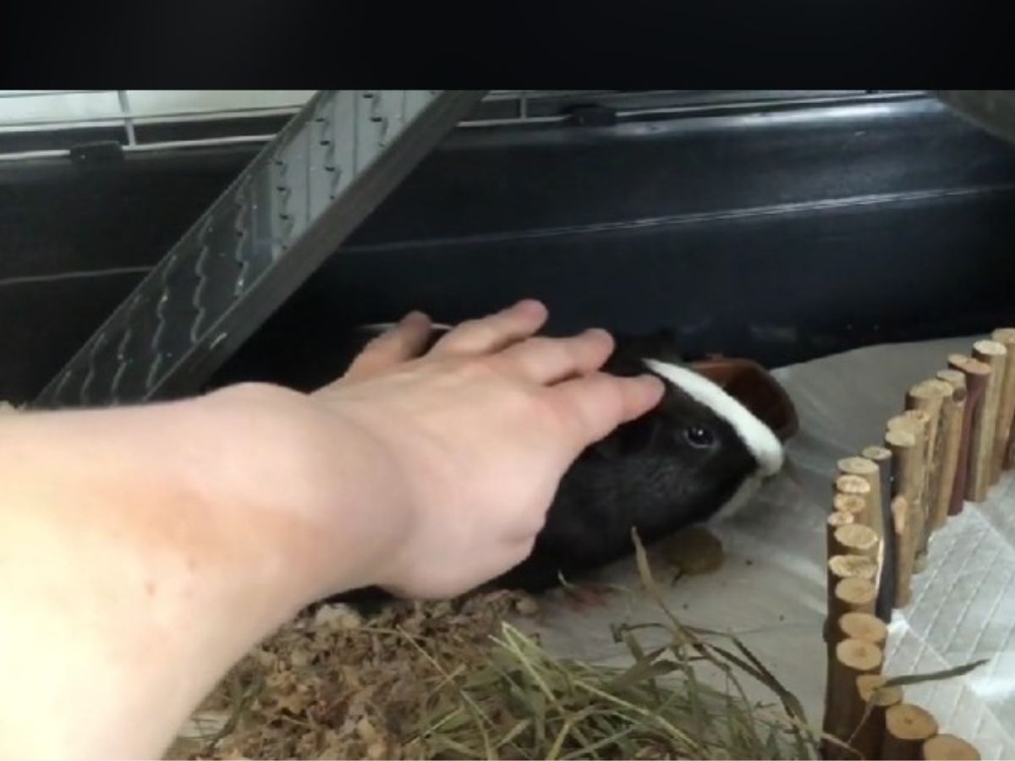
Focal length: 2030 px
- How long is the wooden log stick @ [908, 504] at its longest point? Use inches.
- Somewhere around 3.2 in.
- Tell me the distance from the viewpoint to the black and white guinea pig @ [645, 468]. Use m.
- About 1.028 m from the camera.
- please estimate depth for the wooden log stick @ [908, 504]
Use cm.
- Depth: 95.7 cm.
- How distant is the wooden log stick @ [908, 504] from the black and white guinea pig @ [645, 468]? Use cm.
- They're about 13.9 cm apart.
